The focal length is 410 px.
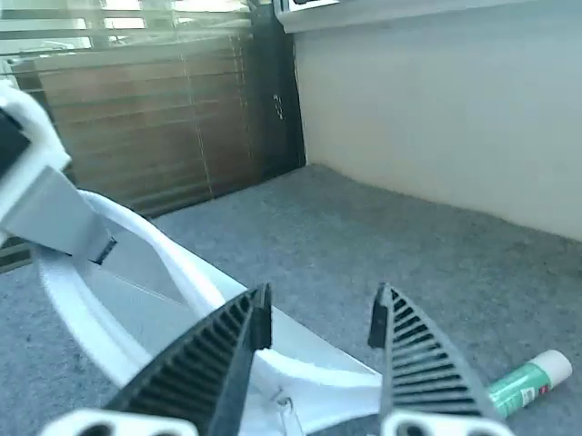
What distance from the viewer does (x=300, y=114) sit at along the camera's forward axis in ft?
2.468

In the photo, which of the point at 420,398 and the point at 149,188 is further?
the point at 149,188

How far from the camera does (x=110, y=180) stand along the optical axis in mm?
610

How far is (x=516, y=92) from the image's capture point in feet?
1.448

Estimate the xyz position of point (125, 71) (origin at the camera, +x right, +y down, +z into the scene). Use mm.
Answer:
(-251, -209, 583)

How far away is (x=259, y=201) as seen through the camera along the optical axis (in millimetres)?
630

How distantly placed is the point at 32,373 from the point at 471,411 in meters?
0.375

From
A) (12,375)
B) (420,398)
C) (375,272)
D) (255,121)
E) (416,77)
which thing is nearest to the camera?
(420,398)

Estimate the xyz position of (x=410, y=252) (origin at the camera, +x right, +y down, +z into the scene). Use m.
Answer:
(0.119, 0.037, 0.453)

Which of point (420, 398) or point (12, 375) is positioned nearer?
point (420, 398)

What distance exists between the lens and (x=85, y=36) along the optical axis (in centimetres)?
54.5

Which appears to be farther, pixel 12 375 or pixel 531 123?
pixel 531 123

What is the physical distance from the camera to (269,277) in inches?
17.06

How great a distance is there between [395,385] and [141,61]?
62.1cm

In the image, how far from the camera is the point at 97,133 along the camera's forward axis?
0.584 meters

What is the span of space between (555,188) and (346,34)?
0.355m

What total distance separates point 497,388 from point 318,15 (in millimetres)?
542

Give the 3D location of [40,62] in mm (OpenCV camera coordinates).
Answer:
(-337, -201, 527)

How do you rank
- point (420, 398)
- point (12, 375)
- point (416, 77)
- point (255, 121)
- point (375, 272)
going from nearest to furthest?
point (420, 398) → point (12, 375) → point (375, 272) → point (416, 77) → point (255, 121)

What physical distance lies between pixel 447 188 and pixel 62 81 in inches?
20.96

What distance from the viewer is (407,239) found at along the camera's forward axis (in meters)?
0.480

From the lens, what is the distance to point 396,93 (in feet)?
1.862

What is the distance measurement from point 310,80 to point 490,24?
32.8 cm
